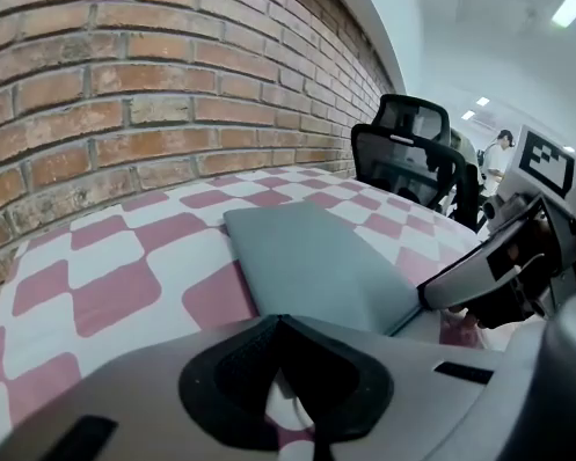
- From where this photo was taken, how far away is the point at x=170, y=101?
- 231 millimetres
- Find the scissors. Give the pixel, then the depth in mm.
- not found
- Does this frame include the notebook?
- yes
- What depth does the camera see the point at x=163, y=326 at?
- 102 millimetres
